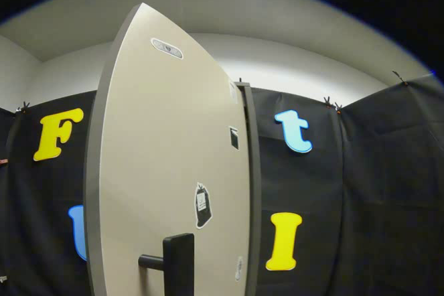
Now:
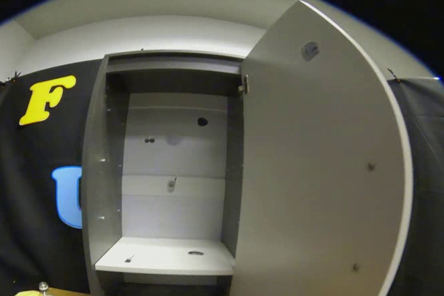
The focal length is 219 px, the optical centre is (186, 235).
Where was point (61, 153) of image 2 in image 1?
[76, 190]
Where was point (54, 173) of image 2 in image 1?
[71, 211]
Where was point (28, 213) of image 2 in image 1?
[48, 248]
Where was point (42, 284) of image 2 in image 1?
out of view
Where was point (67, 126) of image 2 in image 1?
[80, 164]
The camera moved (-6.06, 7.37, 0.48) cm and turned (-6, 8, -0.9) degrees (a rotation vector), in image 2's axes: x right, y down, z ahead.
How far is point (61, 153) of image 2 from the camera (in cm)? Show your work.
Same point in image 1: (76, 190)
Lens distortion: too large to triangulate
Depth ≈ 71.2 cm
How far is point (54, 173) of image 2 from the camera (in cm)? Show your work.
Same point in image 1: (71, 211)
Lens distortion: too large to triangulate
Depth ≈ 73.0 cm
